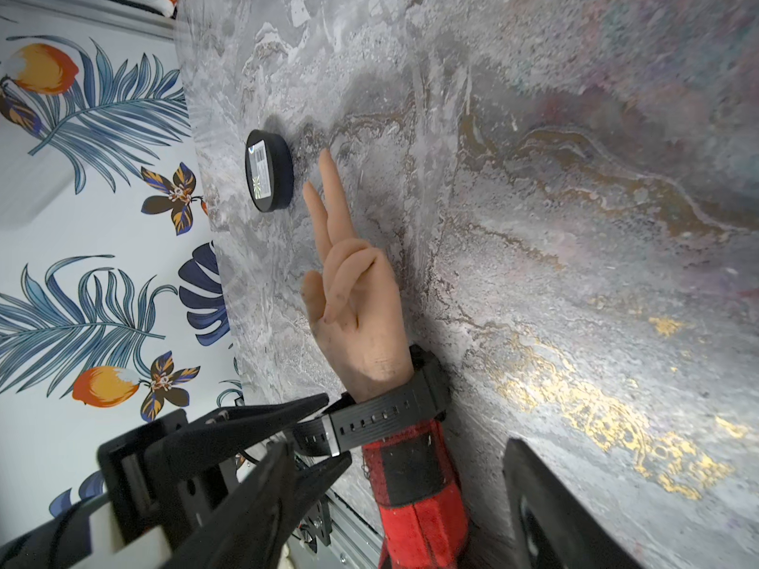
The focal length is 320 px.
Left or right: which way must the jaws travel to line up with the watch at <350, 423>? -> Left, I think.
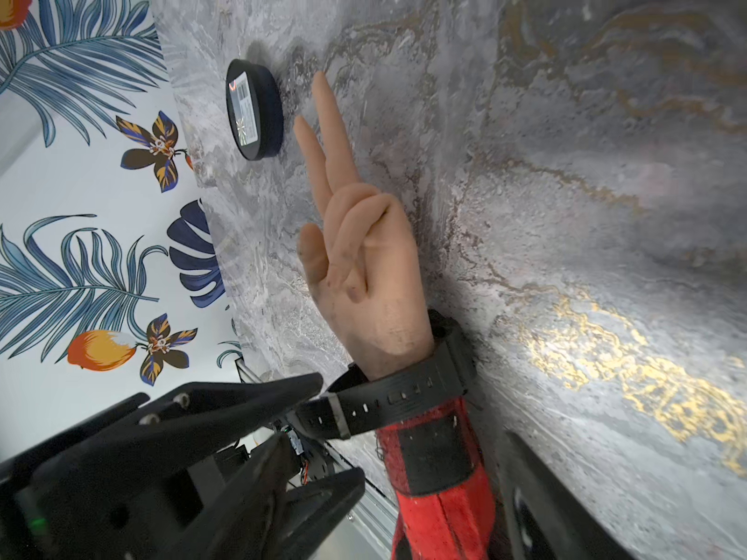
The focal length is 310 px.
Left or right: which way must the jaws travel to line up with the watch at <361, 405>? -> Left, I think.
